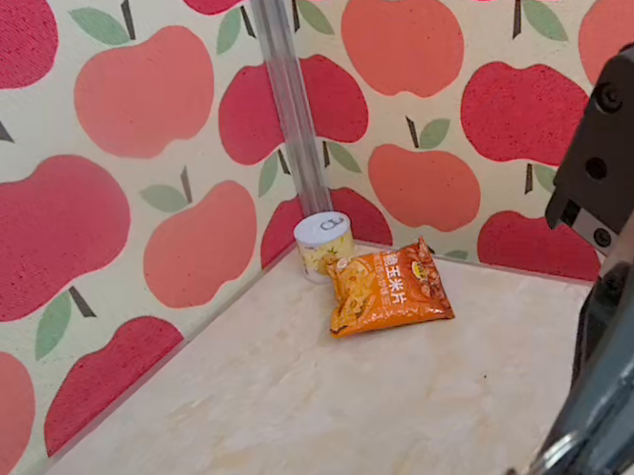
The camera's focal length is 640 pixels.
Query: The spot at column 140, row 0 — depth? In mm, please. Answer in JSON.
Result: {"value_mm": 814}
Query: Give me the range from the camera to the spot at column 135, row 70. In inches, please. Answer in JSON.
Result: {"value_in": 32.4}
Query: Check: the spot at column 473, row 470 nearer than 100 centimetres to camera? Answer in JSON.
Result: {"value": true}
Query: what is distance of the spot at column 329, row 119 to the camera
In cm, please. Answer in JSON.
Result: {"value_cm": 99.1}
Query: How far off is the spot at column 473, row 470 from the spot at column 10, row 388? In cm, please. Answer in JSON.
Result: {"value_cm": 47.8}
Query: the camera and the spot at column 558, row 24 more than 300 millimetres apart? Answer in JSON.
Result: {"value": true}
